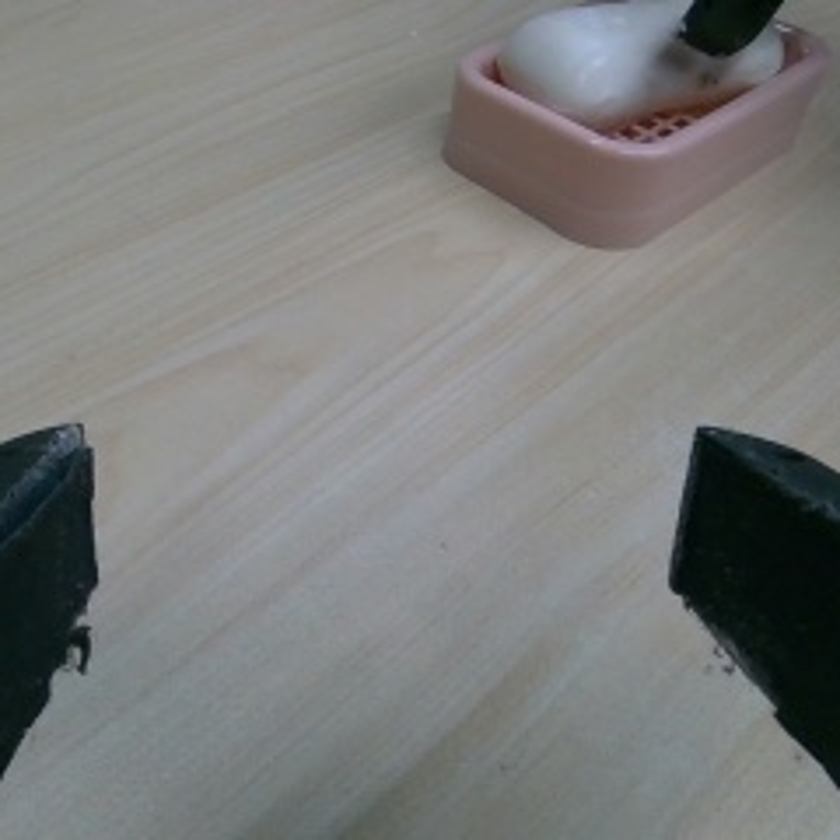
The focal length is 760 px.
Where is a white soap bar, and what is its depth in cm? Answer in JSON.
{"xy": [600, 61], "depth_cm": 23.5}
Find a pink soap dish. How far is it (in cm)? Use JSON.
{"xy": [614, 183], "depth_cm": 23.3}
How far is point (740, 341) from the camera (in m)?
0.22
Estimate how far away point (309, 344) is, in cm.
22.2
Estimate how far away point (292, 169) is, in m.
0.28
